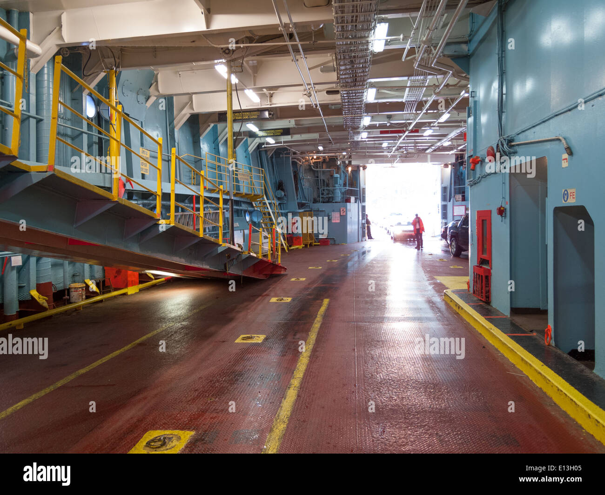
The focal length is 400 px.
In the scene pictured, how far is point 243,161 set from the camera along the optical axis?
21344 mm

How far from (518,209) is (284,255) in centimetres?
1511

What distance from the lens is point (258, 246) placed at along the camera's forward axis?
18047mm

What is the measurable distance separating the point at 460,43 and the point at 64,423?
998 centimetres

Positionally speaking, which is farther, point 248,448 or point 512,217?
point 512,217

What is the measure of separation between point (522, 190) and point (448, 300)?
3.15 metres

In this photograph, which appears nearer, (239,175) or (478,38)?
(478,38)

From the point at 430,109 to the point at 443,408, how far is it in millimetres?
14936

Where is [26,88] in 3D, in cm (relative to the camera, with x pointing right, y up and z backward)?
(-611, 351, -875)

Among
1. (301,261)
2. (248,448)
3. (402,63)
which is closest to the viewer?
(248,448)

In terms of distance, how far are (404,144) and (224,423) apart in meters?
22.8

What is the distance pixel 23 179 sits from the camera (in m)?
4.16

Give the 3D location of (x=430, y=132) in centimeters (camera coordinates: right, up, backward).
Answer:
(655, 590, -2028)

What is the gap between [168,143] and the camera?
14.9 meters

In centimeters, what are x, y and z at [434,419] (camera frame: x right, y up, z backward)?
(131, -171, -393)

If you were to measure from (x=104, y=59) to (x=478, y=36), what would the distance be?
9.22m

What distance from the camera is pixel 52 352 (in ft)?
20.1

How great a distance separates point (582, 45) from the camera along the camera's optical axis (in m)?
4.61

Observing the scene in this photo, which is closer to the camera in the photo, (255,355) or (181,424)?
(181,424)

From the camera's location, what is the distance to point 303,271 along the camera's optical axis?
582 inches

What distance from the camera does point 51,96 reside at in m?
9.30

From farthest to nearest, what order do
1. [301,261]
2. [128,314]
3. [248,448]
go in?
[301,261]
[128,314]
[248,448]

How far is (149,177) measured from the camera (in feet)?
44.0
